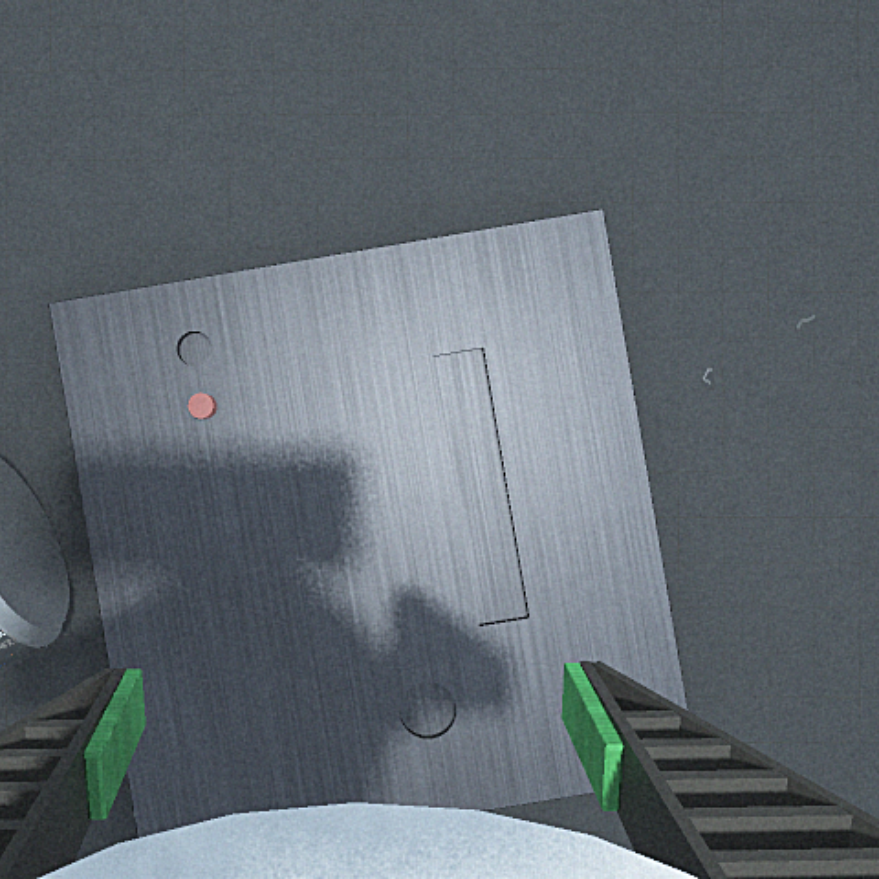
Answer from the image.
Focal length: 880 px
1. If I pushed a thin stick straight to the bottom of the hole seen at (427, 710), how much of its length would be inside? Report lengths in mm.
4 millimetres
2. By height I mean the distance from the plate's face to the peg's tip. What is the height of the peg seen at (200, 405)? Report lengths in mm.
8 millimetres
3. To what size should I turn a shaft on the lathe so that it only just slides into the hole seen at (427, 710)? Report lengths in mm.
21 millimetres
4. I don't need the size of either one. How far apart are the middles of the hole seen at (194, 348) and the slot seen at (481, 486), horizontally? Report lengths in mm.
115 millimetres
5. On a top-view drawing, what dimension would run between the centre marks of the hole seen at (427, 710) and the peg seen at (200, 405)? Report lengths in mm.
135 millimetres
